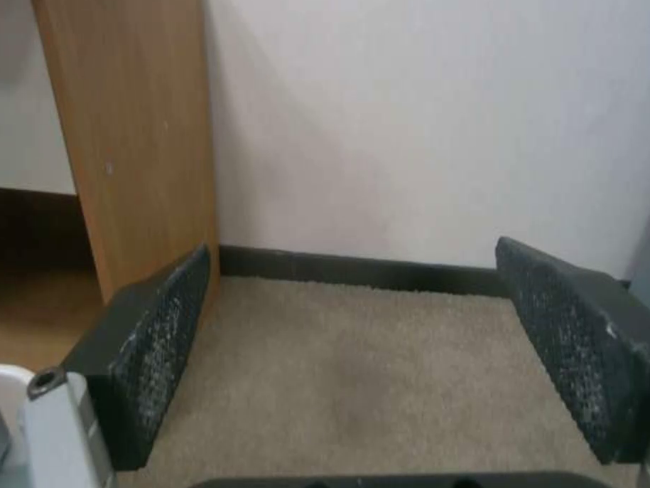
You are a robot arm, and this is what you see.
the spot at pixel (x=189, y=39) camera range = 51.7 cm
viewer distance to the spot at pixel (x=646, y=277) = 68.7 cm
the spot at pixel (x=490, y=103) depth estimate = 58.9 cm
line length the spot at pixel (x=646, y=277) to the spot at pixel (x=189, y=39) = 91.2 cm
